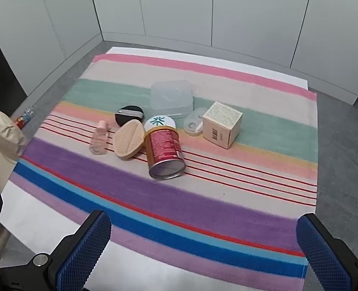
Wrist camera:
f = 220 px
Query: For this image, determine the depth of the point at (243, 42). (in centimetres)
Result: 110.1 centimetres
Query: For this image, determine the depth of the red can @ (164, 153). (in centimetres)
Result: 30.9 centimetres
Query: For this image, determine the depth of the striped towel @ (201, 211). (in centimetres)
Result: 31.0 centimetres
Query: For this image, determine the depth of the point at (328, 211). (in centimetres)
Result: 70.2 centimetres
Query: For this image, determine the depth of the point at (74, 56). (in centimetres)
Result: 137.8 centimetres
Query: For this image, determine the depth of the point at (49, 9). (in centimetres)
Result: 101.3 centimetres
